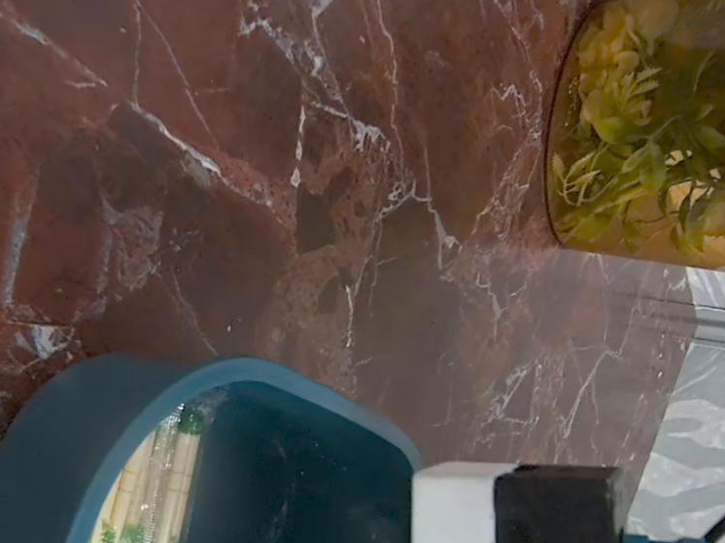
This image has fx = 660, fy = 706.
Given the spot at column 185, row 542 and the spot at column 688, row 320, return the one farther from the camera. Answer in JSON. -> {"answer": "spot at column 688, row 320"}
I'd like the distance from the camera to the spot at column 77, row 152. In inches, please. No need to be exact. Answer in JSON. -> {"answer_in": 7}
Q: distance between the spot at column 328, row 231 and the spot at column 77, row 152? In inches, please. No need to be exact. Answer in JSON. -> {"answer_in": 5}
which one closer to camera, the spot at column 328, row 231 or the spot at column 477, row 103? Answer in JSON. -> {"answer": "spot at column 328, row 231"}
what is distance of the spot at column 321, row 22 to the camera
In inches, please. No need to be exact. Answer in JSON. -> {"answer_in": 11}
